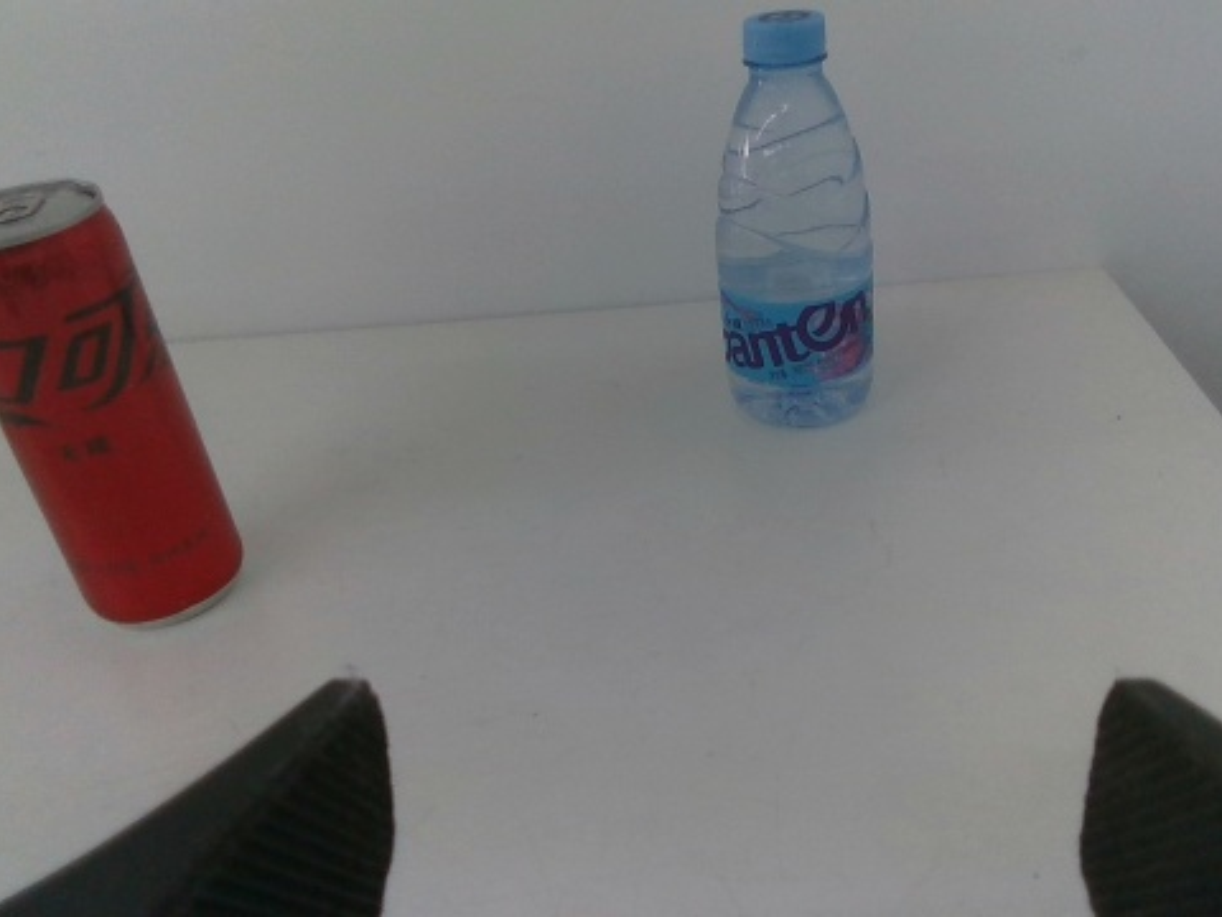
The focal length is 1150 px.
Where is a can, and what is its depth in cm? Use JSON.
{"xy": [87, 411], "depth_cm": 36.7}
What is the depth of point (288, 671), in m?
0.389
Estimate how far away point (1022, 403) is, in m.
0.503
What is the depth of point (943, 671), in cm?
35.9
